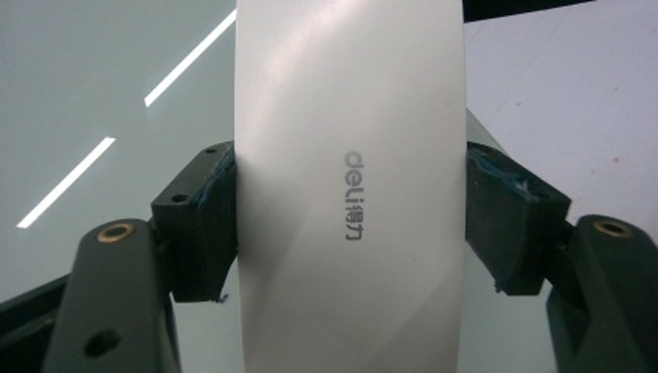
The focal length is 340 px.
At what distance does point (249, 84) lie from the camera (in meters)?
0.100

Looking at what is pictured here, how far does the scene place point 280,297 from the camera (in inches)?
3.91

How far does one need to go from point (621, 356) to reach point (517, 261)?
0.029 metres

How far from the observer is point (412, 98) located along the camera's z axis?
9.8 centimetres

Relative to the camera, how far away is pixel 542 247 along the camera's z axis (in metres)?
0.075

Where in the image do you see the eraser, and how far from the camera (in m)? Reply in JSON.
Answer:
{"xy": [349, 117], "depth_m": 0.099}

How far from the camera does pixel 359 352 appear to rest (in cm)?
9.9

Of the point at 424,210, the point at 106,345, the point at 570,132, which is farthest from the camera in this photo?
the point at 570,132

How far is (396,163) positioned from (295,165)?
2.9 cm

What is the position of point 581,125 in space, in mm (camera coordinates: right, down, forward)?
(205, -50, 271)

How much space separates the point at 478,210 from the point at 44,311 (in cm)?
10.2

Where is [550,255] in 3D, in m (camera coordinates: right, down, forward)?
(0.049, 0.015, 0.074)

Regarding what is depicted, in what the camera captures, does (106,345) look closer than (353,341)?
Yes

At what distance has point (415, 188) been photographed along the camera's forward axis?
3.86 inches

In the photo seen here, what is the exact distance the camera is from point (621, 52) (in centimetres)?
29.1

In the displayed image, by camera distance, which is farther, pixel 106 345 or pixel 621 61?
pixel 621 61

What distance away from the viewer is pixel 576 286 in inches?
2.64

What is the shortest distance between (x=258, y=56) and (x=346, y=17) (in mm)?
29

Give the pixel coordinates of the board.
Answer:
[93,76]
